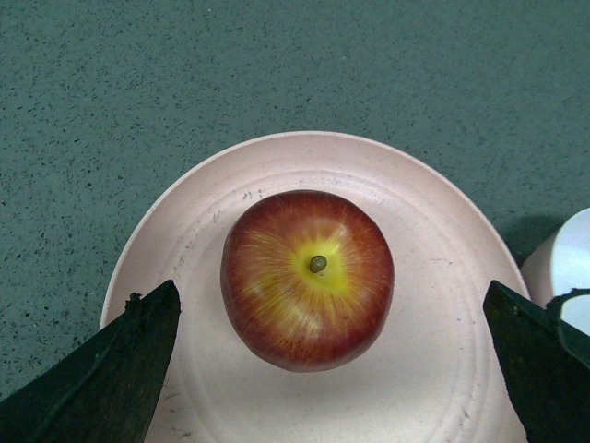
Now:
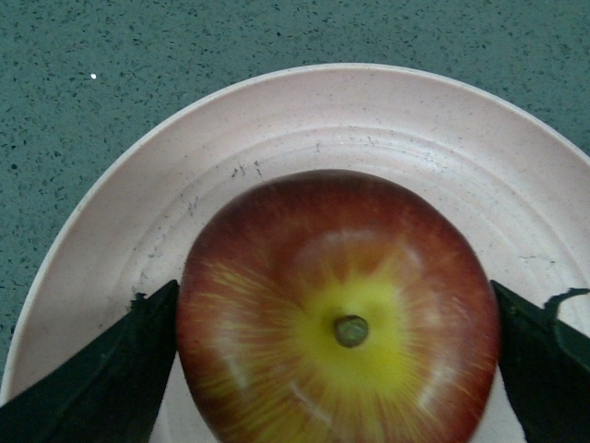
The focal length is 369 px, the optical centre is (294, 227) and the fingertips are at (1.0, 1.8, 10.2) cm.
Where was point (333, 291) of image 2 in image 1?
[309, 245]
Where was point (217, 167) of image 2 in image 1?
[233, 192]
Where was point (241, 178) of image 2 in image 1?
[248, 200]
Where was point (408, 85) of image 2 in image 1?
[359, 146]
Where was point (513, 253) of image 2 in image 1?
[426, 257]
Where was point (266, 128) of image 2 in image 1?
[268, 168]
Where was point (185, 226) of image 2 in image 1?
[210, 229]
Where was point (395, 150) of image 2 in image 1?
[351, 187]
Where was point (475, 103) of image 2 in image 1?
[400, 160]
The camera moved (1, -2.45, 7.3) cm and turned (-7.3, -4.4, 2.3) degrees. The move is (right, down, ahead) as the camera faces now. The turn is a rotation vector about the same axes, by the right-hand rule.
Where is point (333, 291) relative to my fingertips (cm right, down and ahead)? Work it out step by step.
Match in image 1: (309, 245)
Lens distortion: small
With the camera's turn undone = (309, 245) rotated by (7.3, 4.4, -2.3) degrees = (337, 197)
Shift in y = 197 − 291 = -94 px
Pixels from centre = 197 − 227 = -30 px
Depth = (focal length × move down − pixels from centre × move ahead) ÷ shift = (369 × (-2.45) − (-30) × 7.3) ÷ (-94) = (-904.05 − (-219)) ÷ (-94) = -685.05 ÷ (-94) = 7.3 cm
Right of the camera = (x − centre x) × depth ÷ focal length = (333 − 294) × 7.3 ÷ 369 = 0.8 cm
Down from the camera = (y − centre y) × depth ÷ focal length = (291 − 227) × 7.3 ÷ 369 = 1.3 cm
Offset = (right, down, depth) − fingertips = (0.8, 1.3, 7.3) − (1.0, 1.8, 10.2) = (-0.2, -0.5, -2.9) cm
Between the fingers? no
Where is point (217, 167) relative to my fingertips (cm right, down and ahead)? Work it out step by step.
Match in image 1: (233, 192)
Lens distortion: small
With the camera's turn undone = (233, 192) rotated by (7.3, 4.4, -2.3) degrees = (259, 146)
Shift in x = 259 − 217 = 42 px
Pixels from centre = 259 − 294 = -35 px
Depth = (focal length × move right − pixels from centre × move ahead) ÷ shift = (369 × 1 − (-35) × 7.3) ÷ 42 = (369 − (-255.5)) ÷ 42 = 624.5 ÷ 42 = 14.9 cm
Right of the camera = (x − centre x) × depth ÷ focal length = (217 − 294) × 14.9 ÷ 369 = -3.1 cm
Down from the camera = (y − centre y) × depth ÷ focal length = (167 − 227) × 14.9 ÷ 369 = -2.4 cm
Offset = (right, down, depth) − fingertips = (-3.1, -2.4, 14.9) − (1.0, 1.8, 10.2) = (-4.1, -4.2, 4.7) cm
Between the fingers? no
